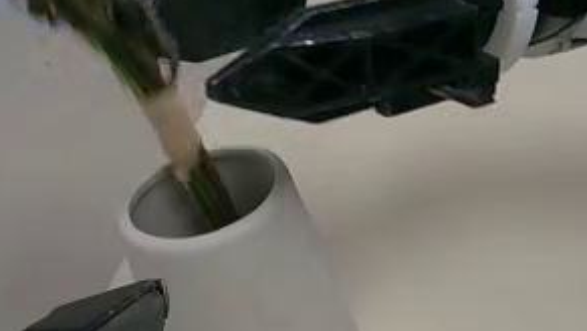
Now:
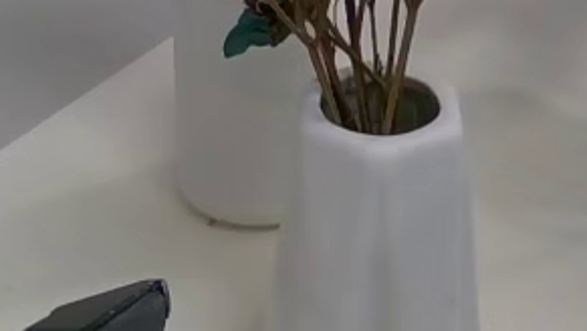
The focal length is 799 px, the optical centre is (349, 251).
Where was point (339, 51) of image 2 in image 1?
moved
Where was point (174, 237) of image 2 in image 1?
out of view
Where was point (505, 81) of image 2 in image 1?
[504, 216]
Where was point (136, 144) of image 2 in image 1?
out of view
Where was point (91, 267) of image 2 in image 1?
out of view
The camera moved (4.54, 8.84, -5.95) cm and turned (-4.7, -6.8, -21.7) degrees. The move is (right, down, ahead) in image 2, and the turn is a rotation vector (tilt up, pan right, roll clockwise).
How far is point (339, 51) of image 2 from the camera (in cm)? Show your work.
Match in image 1: it moved, so can't triangulate
Depth by eye ≈ 20.2 cm
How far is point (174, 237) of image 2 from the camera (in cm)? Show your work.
Match in image 1: out of view, so can't triangulate
Depth by eye ≈ 36.2 cm
